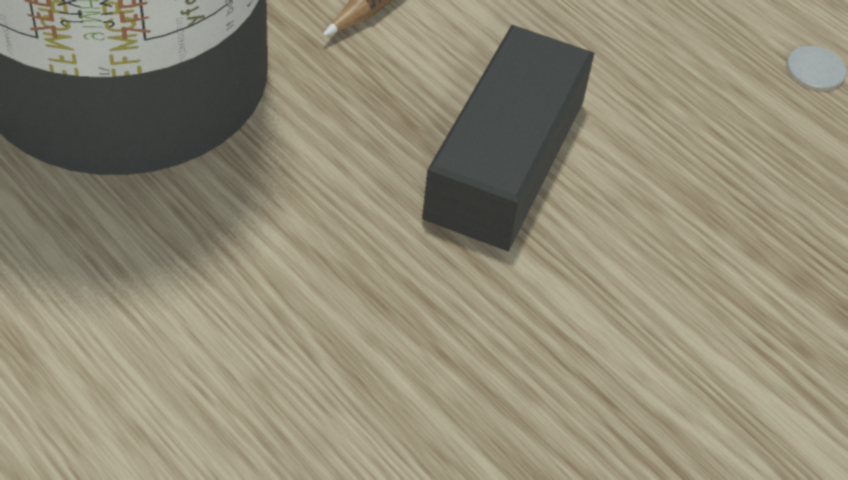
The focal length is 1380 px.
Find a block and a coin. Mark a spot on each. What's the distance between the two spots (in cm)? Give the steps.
Block: pixel (507, 137), depth ≈ 38.6 cm
Coin: pixel (816, 68), depth ≈ 44.5 cm
Offset across the image ≈ 10.6 cm
Depth offset = 44.5 - 38.6 = 5.9 cm
Total distance = √(offset across the image² + depth offset²) = √(10.6² + 5.9²) = 12.1 cm
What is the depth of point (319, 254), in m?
0.386
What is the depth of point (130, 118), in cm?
38.2
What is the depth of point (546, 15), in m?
0.454
